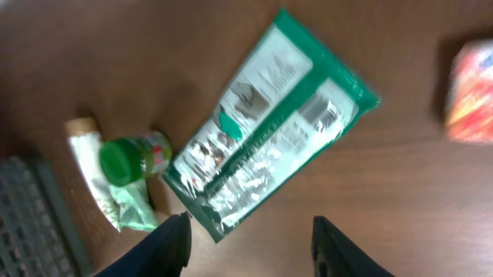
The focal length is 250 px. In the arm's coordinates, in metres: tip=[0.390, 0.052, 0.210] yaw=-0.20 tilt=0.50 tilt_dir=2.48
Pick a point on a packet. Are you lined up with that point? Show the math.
Packet: pixel (295, 101)
Going straight down, the gripper lands at: (327, 135)
Gap right in the picture ≈ -0.036 m
Gap up in the picture ≈ 0.036 m
Picture right, in the arm's axes = (cos(yaw), sin(yaw)) = (cos(-0.20), sin(-0.20)) = (0.980, -0.199)
Picture up, in the arm's axes = (-sin(yaw), cos(yaw)) = (0.199, 0.980)
Move = gap right × picture right + gap up × picture up = -0.036 × (0.980, -0.199) + 0.036 × (0.199, 0.980) = (-0.028, 0.042) m
Goal = tip + move = (0.390, 0.052) + (-0.028, 0.042) = (0.362, 0.094) m
Length of the move = √((-0.028)² + 0.042²) = 0.050 m
Lined up (within 0.02 m)? 0.050 ≥ 0.02, so no
